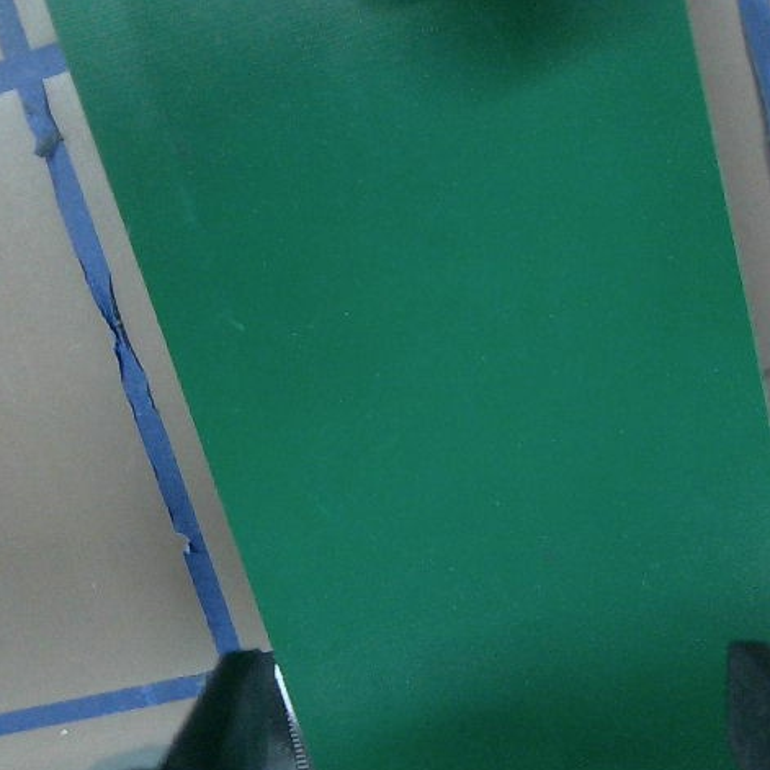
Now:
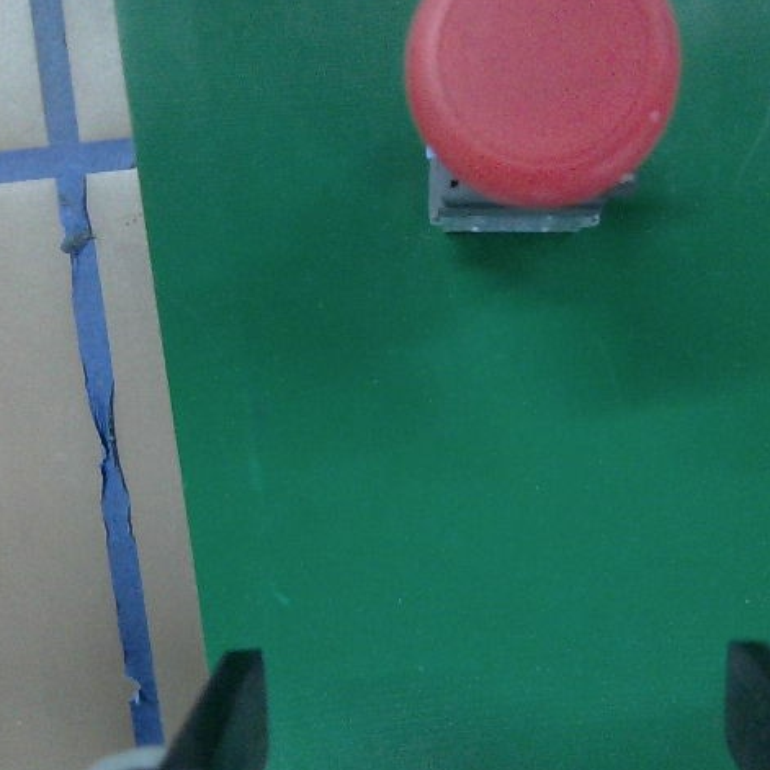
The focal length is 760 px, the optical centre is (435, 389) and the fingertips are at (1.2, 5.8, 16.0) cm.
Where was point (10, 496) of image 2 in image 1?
[43, 389]
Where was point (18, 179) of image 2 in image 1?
out of view
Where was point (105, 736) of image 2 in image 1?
[169, 585]
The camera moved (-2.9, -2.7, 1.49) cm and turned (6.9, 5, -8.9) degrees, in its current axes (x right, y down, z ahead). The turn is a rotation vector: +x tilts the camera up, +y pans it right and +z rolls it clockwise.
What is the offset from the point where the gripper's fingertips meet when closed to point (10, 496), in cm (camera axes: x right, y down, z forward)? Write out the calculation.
Same point in image 1: (43, 389)
Lens distortion: small
Without the rotation = (43, 389) rotated by (-6.9, -5, 8.9) degrees = (-48, 413)
Disparity in y = 413 - 496 = -83 px
Pixels from centre = 413 - 389 = 24 px
Depth = (focal length · move down - pixels from centre · move ahead) / disparity = (760 · (-2.7) - 24 · 1.49) / (-83) = (-2052 - 35.76) / (-83) = -2087.76 / (-83) = 25.2 cm
Right of the camera = (x - centre x) · depth / focal length = (10 - 435) · 25.2 / 760 = -14.1 cm
Down from the camera = (y - centre y) · depth / focal length = (496 - 389) · 25.2 / 760 = 3.5 cm
Offset = (right, down, depth) - fingertips = (-14.1, 3.5, 25.2) - (1.2, 5.8, 16.0) = (-15.3, -2.3, 9.2) cm
Between the fingers? no
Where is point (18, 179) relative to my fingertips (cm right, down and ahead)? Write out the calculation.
Same point in image 1: out of view, so can't triangulate
Depth by eye ≈ 24.5 cm
Right of the camera = (x - centre x) · depth / focal length = (18 - 435) · 24.5 / 760 = -13.4 cm
Down from the camera = (y - centre y) · depth / focal length = (179 - 389) · 24.5 / 760 = -6.8 cm
Offset = (right, down, depth) - fingertips = (-13.4, -6.8, 24.5) - (1.2, 5.8, 16.0) = (-14.6, -12.6, 8.5) cm
Between the fingers? no
